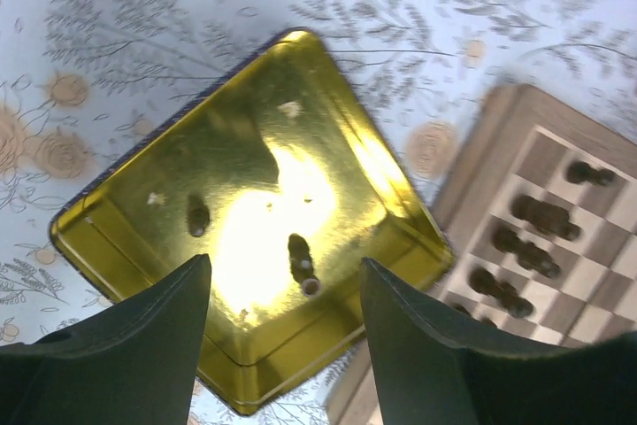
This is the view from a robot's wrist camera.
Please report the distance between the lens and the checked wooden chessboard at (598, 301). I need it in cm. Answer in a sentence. In camera coordinates, the checked wooden chessboard at (598, 301) has a depth of 29.7 centimetres.
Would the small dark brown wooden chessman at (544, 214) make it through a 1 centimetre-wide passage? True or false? False.
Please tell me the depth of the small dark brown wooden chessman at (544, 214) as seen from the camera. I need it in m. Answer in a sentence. Seen from the camera, the small dark brown wooden chessman at (544, 214) lies at a depth of 0.247 metres.
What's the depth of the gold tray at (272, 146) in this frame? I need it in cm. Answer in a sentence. The camera sees the gold tray at (272, 146) at a depth of 24.3 centimetres.
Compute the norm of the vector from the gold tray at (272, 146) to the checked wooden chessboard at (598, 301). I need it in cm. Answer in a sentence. Measured point to point, the gold tray at (272, 146) and the checked wooden chessboard at (598, 301) are 28.3 centimetres apart.
